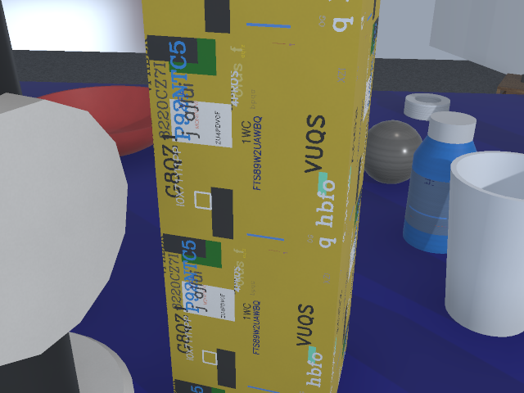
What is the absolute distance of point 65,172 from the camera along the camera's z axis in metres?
0.17

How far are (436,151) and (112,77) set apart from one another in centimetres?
403.6

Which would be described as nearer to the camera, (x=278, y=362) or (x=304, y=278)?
(x=304, y=278)

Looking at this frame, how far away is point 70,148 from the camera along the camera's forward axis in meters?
0.17

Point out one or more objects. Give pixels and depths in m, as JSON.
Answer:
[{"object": "ball", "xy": [390, 151], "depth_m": 0.471}, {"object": "cup", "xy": [486, 243], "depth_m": 0.292}]

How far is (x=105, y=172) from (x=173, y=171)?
0.093 feet

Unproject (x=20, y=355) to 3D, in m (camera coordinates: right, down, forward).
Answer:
(-0.073, 0.048, 0.169)

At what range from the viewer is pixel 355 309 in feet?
1.12

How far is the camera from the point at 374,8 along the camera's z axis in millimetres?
208

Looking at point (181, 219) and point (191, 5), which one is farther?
point (181, 219)

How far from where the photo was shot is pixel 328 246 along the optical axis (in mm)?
203

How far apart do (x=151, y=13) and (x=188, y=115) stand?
3.6 centimetres

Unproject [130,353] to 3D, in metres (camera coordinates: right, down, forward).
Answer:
(-0.072, 0.086, 0.305)

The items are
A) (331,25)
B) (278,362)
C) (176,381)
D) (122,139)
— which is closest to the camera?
(331,25)

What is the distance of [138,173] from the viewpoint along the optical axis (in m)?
0.52

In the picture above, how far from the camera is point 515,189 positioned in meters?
0.33

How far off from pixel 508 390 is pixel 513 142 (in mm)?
387

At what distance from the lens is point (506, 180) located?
0.33m
